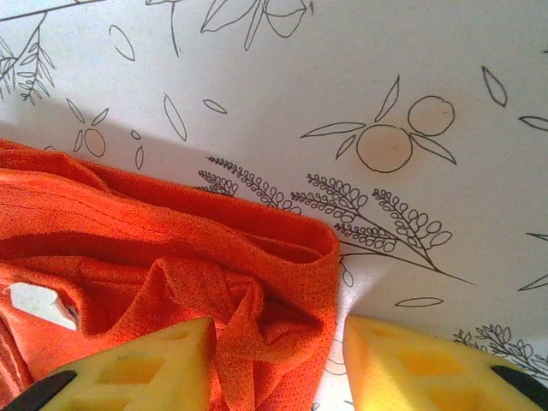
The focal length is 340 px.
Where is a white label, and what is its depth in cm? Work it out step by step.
Location: (40, 301)
Edge pixels: (7, 288), (70, 313)
Apparent size = sqrt((70 - 7)^2 + (313 - 288)^2) = 68 px
Actual size: about 2.3 cm
Distance from the camera = focal length * actual size / apparent size = 340 * 2.3 / 68 = 11.5 cm
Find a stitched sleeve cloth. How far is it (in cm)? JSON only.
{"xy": [147, 254], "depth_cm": 10.1}
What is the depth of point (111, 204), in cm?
9.4
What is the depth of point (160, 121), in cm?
9.4
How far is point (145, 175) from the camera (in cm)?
10.3
